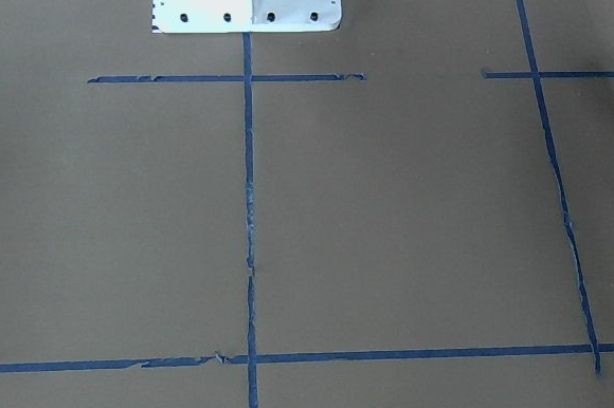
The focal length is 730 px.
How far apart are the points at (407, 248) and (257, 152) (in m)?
0.23
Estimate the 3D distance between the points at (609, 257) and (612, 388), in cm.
17.1
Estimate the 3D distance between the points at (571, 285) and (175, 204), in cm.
49.7
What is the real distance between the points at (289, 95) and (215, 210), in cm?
19.8
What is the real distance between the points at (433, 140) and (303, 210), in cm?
20.7
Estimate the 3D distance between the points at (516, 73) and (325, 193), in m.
0.34
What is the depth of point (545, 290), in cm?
88.7
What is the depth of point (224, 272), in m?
0.88
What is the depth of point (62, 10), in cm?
102.9
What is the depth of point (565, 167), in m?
0.96
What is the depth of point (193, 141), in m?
0.95
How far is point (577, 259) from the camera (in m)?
0.91
